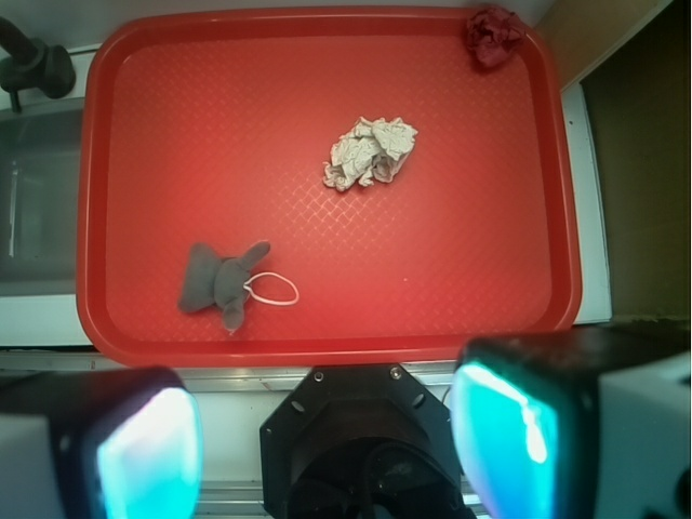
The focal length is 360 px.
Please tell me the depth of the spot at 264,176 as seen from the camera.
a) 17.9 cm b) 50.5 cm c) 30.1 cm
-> c
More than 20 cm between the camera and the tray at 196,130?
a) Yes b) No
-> a
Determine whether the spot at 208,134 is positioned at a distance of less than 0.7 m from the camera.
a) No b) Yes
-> b
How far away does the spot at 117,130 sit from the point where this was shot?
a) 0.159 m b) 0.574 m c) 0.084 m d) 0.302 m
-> d
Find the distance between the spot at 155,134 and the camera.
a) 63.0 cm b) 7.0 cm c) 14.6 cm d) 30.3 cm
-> d
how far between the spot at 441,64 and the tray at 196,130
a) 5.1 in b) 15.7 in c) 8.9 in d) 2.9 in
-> c
